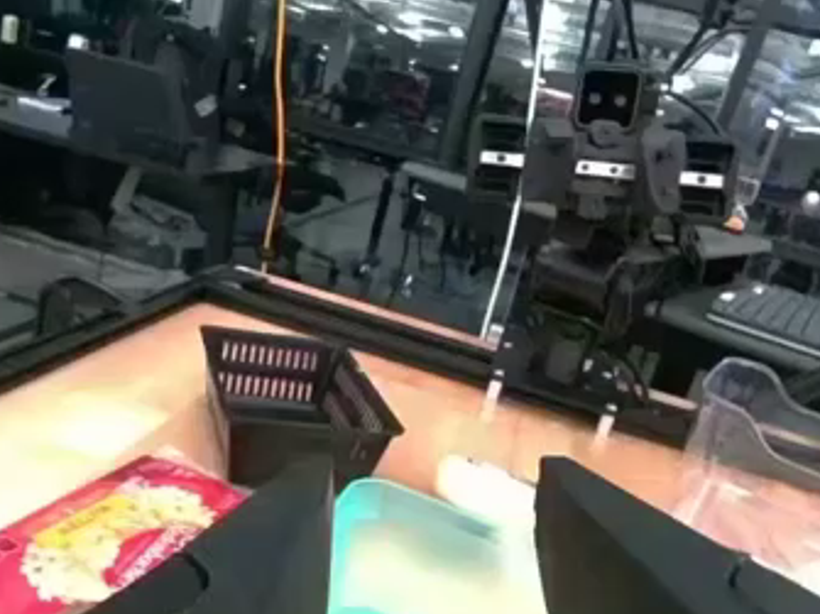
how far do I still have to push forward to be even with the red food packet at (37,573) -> About 20.4 centimeters, forward only.
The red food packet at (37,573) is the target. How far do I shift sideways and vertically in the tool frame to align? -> The gripper should go 15.6 centimeters to the left and 16.1 centimeters down.
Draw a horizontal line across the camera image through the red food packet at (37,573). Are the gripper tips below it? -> No.
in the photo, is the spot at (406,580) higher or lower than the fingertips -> The spot at (406,580) is lower in the photo.
